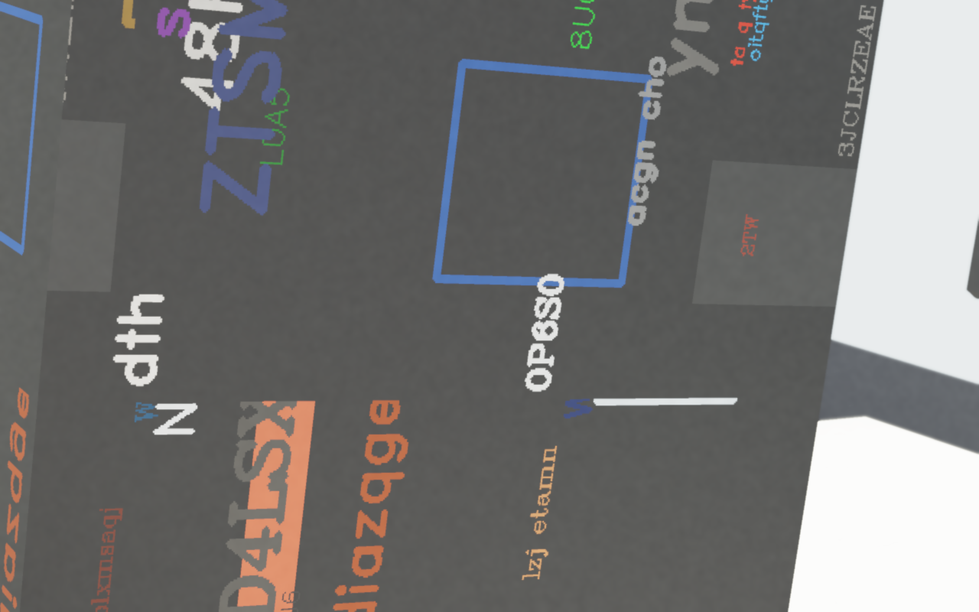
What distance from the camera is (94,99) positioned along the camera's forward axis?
0.334 m

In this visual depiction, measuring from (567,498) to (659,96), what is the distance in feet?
0.257

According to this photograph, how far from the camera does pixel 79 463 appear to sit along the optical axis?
34.7 cm

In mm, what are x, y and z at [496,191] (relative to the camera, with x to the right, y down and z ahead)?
(1, -21, 374)

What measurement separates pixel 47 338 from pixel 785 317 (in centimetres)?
15.1

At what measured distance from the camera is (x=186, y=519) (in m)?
0.359

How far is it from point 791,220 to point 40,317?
0.494 ft

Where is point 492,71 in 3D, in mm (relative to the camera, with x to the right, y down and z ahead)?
(0, -42, 368)

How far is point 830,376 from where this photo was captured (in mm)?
5373

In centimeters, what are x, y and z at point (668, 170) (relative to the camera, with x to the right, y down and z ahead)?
(3.4, -2.5, 39.2)

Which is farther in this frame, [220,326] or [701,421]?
[701,421]

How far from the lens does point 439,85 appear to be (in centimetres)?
36.4

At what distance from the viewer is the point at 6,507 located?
355mm

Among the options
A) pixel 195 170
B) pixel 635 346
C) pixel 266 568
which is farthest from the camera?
pixel 635 346

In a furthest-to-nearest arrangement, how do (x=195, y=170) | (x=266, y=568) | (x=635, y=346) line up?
1. (x=635, y=346)
2. (x=266, y=568)
3. (x=195, y=170)

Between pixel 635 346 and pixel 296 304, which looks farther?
pixel 635 346

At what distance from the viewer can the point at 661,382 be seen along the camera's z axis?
15.81 inches

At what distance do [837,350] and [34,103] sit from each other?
5.501 m

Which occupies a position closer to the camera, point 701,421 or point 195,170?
point 195,170

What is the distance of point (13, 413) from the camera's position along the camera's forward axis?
1.156 feet

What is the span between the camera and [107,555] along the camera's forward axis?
0.353 metres

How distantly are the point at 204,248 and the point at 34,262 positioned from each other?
0.092ft

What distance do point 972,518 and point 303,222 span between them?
0.378 m
